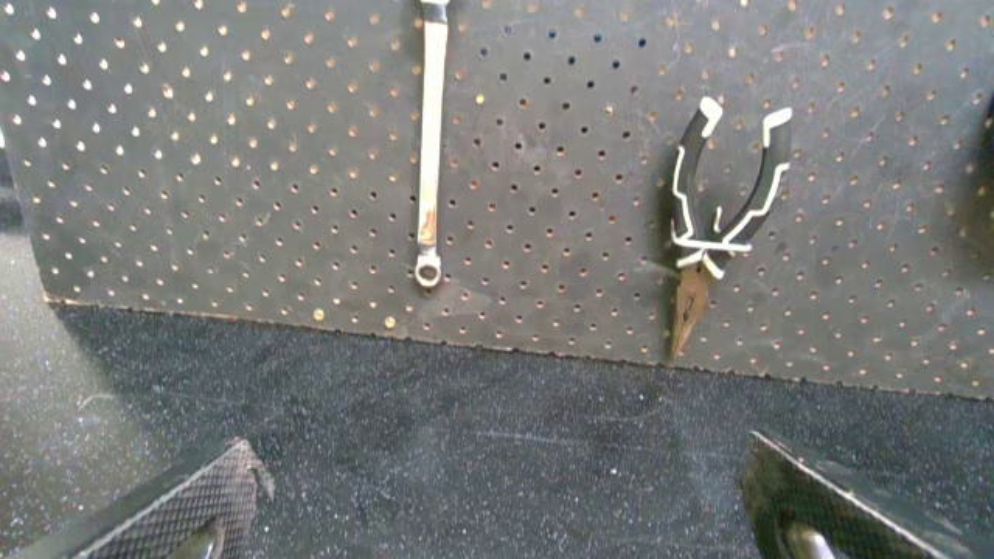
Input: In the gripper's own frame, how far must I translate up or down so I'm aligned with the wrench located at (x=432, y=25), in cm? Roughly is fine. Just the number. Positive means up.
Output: 8
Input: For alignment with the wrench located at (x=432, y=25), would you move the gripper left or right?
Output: left
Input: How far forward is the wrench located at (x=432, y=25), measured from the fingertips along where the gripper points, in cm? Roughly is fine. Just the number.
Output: 25
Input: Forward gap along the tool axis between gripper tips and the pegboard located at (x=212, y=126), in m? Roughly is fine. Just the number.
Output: 0.25
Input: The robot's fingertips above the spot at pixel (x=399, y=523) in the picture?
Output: yes
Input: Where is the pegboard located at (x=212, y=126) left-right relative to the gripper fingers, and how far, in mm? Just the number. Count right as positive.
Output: -191
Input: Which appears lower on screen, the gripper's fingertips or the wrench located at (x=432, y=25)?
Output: the gripper's fingertips
